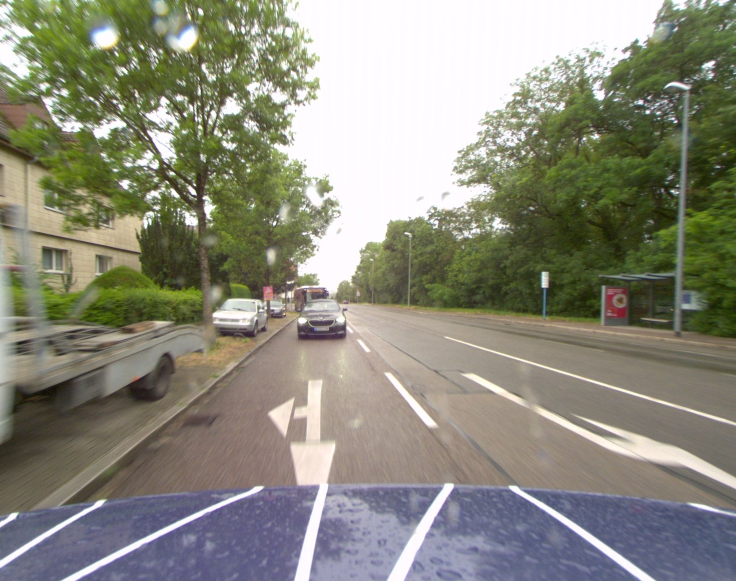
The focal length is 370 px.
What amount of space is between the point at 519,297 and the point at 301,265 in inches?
790

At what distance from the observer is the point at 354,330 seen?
16431mm

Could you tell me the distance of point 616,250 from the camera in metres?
32.7

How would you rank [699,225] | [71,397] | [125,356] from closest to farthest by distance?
1. [71,397]
2. [125,356]
3. [699,225]

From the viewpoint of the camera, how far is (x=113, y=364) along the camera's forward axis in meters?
3.74

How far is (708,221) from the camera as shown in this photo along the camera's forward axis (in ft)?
60.4

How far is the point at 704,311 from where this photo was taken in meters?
18.1

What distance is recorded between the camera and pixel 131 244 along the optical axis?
67.7ft

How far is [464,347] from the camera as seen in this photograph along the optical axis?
432 inches

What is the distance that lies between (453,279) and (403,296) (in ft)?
84.8

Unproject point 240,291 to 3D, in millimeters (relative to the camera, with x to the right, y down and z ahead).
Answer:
(-10443, 126, 29072)

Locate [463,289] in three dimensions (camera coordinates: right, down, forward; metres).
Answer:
(10.35, -0.11, 42.80)

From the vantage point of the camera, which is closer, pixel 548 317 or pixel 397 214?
pixel 548 317

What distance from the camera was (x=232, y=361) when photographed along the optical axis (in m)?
8.98

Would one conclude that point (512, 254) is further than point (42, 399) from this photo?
Yes

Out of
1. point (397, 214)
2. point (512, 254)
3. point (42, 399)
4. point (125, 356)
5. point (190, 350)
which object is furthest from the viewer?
point (397, 214)

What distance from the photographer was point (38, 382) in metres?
2.80

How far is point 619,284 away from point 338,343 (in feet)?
61.3

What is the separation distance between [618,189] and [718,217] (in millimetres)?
6662

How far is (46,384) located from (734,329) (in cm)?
2228

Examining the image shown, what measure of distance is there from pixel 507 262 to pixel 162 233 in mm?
30167

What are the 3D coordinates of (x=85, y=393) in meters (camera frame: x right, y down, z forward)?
(-2.75, 1.00, 3.27)

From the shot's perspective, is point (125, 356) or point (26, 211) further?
point (26, 211)
